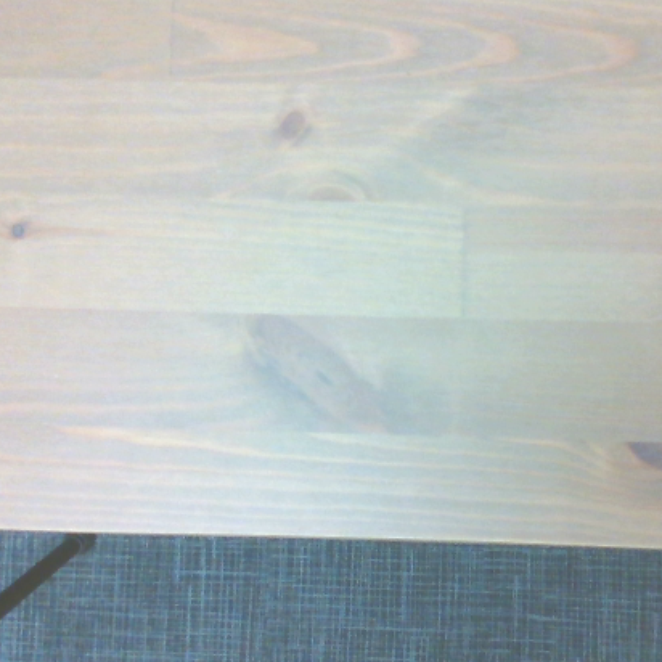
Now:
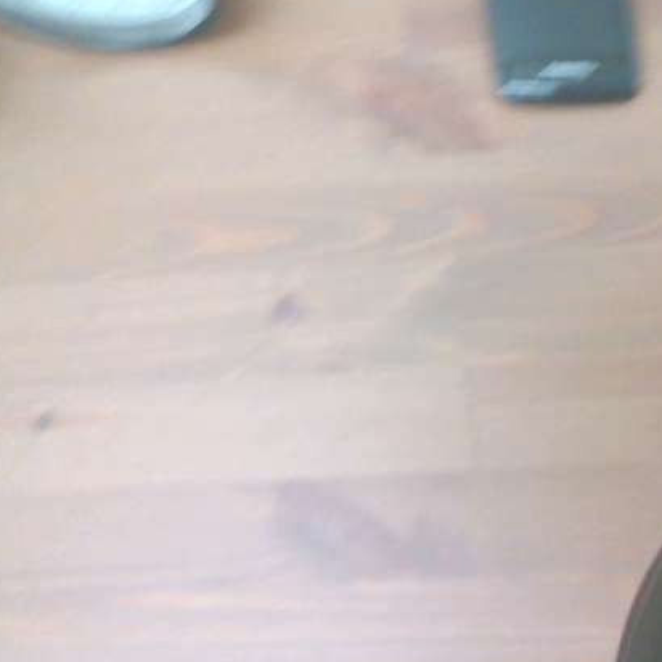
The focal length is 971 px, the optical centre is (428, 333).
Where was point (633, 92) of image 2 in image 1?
out of view
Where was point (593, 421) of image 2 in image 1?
[598, 270]
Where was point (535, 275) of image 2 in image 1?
[552, 115]
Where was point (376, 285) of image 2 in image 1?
[385, 111]
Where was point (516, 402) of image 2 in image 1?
[520, 244]
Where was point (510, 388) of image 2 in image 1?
[514, 228]
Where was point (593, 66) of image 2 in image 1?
out of view
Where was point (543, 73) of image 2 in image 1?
out of view
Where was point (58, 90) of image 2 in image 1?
out of view
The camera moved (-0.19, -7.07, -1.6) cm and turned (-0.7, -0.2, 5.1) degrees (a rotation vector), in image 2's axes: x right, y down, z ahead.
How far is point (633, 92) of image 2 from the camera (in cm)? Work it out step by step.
Match in image 1: out of view, so can't triangulate
Depth by eye ≈ 39.7 cm
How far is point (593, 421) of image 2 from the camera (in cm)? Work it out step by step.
Match in image 1: (598, 270)
Lens distortion: small
Without the rotation = (598, 270) rotated by (0.7, 0.2, -5.1) degrees = (595, 243)
Shift in y = 243 − 421 = -178 px
Pixels from centre = 243 − 333 = -90 px
Depth = (focal length × move down − pixels from centre × move ahead) ÷ shift = (971 × (-7.07) − (-90) × (-1.6)) ÷ (-178) = (-6864.97 − 144) ÷ (-178) = -7008.97 ÷ (-178) = 39.4 cm
